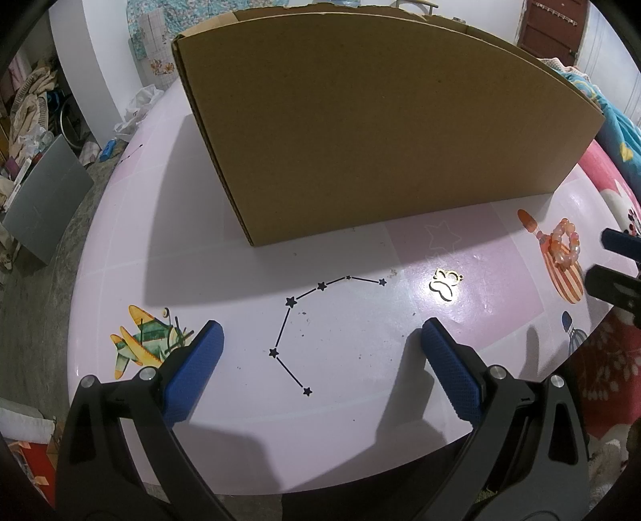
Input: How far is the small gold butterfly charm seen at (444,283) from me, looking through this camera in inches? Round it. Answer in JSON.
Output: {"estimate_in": 5}
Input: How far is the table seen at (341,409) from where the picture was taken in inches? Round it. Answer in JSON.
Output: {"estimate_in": 4}
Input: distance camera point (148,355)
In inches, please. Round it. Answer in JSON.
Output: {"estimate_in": 4}
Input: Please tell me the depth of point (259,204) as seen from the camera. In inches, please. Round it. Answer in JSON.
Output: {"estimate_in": 4}
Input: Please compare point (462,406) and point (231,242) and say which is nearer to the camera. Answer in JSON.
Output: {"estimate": "point (462,406)"}
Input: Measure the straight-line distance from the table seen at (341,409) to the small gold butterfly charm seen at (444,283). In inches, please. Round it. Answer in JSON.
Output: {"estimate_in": 3}
